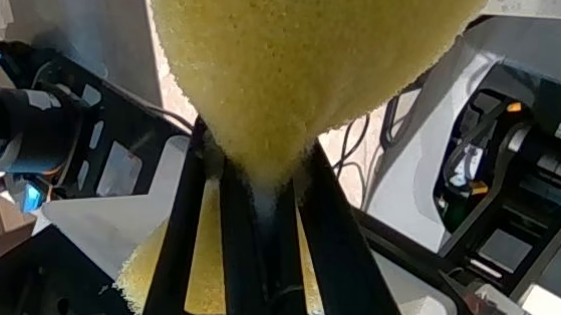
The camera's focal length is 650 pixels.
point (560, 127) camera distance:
98.4 cm
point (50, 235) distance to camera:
32.2 cm
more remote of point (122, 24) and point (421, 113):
point (122, 24)
